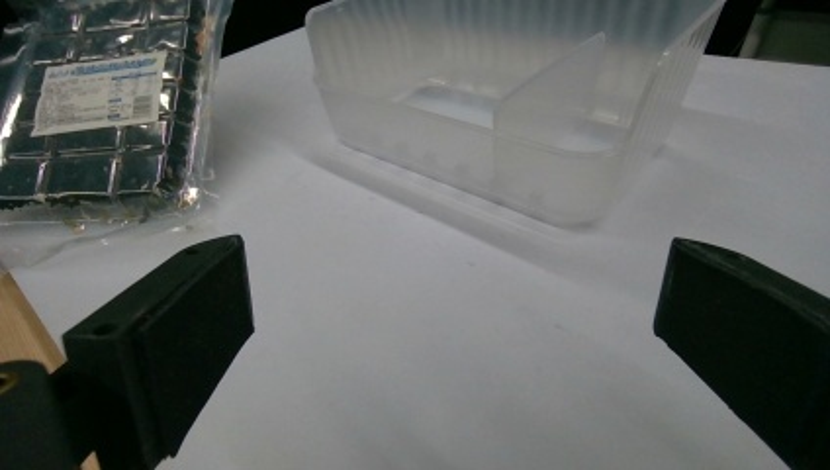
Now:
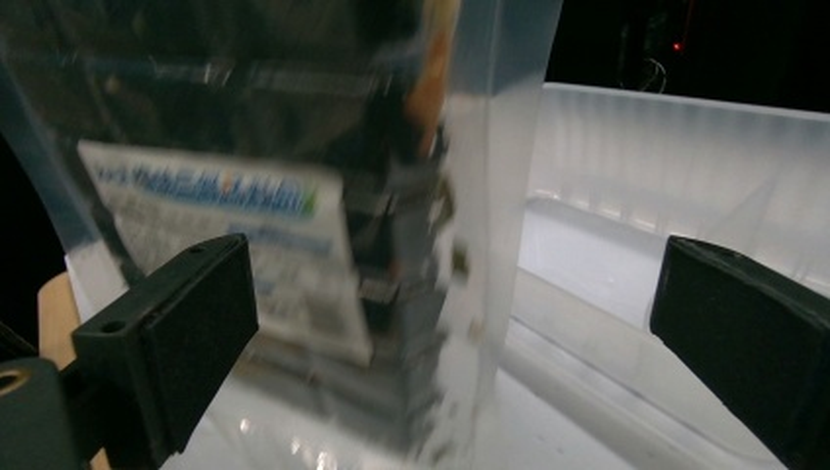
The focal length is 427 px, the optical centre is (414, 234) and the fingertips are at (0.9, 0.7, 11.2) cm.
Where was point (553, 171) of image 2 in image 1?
[442, 64]
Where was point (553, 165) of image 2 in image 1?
[441, 60]
